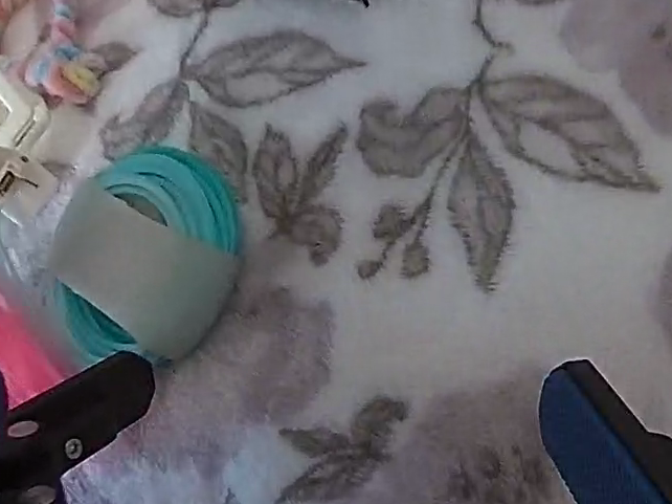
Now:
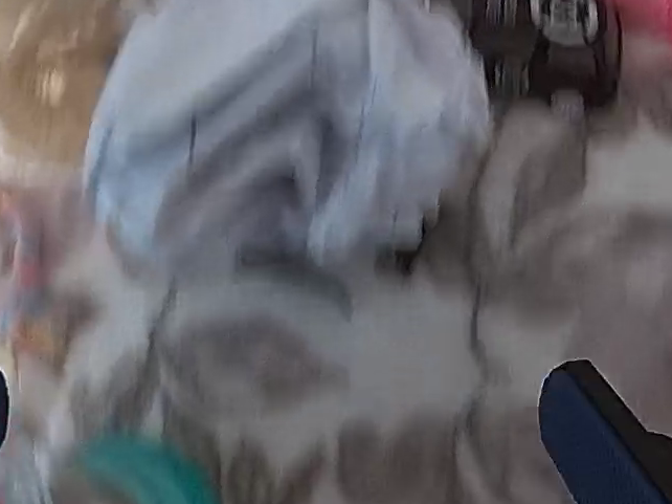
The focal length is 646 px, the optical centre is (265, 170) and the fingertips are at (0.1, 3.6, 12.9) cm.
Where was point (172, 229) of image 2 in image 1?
out of view
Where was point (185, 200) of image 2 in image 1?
out of view
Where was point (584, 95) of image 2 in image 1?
out of view
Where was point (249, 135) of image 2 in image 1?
out of view
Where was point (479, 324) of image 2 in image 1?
[483, 13]
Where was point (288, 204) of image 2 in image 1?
out of view
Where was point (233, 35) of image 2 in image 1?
out of view
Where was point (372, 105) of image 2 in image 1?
out of view
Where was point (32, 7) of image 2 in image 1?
out of view
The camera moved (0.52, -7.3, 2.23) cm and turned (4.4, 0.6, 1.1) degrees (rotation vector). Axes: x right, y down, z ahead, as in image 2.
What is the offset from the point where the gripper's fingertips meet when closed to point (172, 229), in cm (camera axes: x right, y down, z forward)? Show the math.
Match in image 1: out of view, so can't triangulate
Estimated depth ≈ 13.4 cm
Right of the camera = (x - centre x) × depth / focal length = (172 - 265) × 13.4 / 646 = -1.9 cm
Down from the camera = (y - centre y) × depth / focal length = (229 - 170) × 13.4 / 646 = 1.2 cm
Offset = (right, down, depth) - fingertips = (-1.9, 1.2, 13.4) - (0.1, 3.6, 12.9) = (-2.0, -2.4, 0.5) cm
If I closed now, would that point be between the fingertips? no
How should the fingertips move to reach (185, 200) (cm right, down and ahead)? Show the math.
Match in image 1: out of view, so can't triangulate
Estimated depth ≈ 13.1 cm
Right of the camera = (x - centre x) × depth / focal length = (185 - 265) × 13.1 / 646 = -1.6 cm
Down from the camera = (y - centre y) × depth / focal length = (200 - 170) × 13.1 / 646 = 0.6 cm
Offset = (right, down, depth) - fingertips = (-1.6, 0.6, 13.1) - (0.1, 3.6, 12.9) = (-1.7, -3.0, 0.2) cm
If I closed now, would that point be between the fingertips? no
